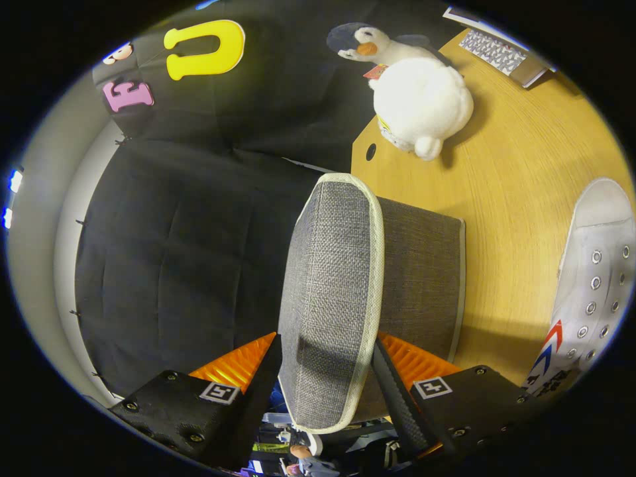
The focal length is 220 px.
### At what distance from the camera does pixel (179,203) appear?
885mm

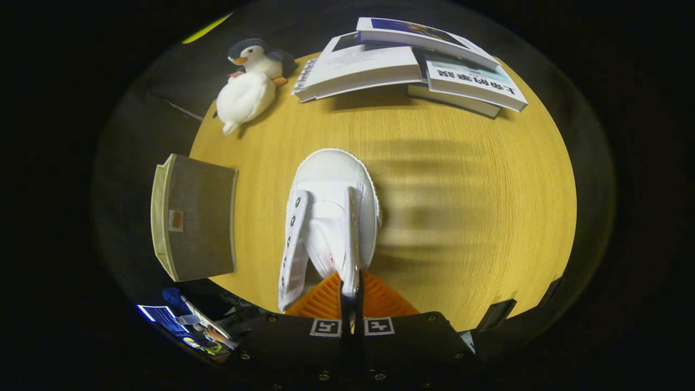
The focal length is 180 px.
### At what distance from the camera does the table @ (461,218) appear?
212mm

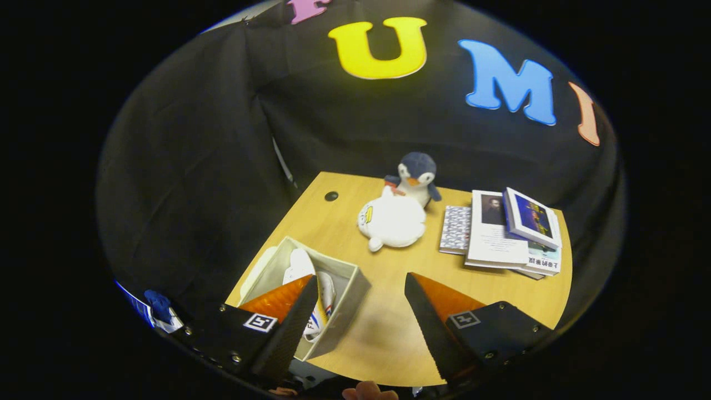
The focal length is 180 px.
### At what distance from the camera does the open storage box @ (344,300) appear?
272mm

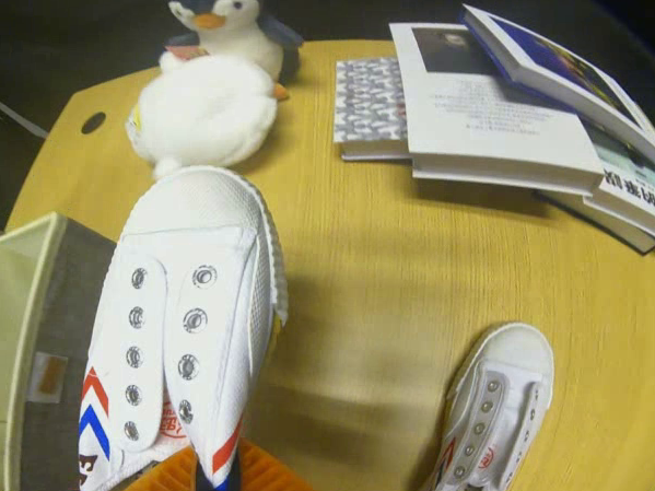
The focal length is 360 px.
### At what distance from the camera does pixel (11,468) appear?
115mm

